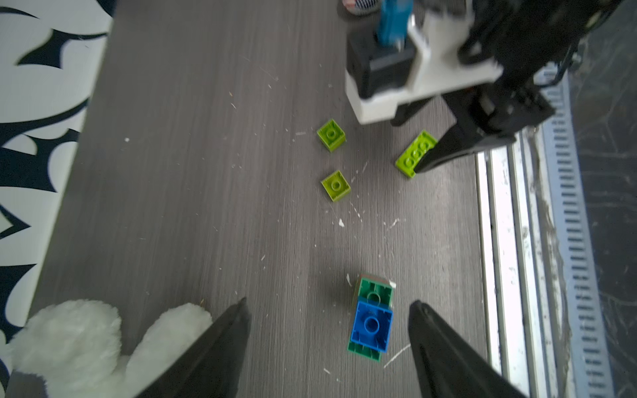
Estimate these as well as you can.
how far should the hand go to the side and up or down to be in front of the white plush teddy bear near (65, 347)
0.263 meters to the left and 0.146 meters down in the gripper's own frame.

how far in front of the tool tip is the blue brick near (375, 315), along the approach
0.070 meters more.

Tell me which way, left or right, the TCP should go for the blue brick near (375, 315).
Should be right.

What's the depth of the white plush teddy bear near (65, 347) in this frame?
Its depth is about 0.226 meters.

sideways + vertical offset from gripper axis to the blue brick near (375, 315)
The alignment correction needed for the blue brick near (375, 315) in the gripper's own frame is 0.046 meters to the right and 0.096 meters down.

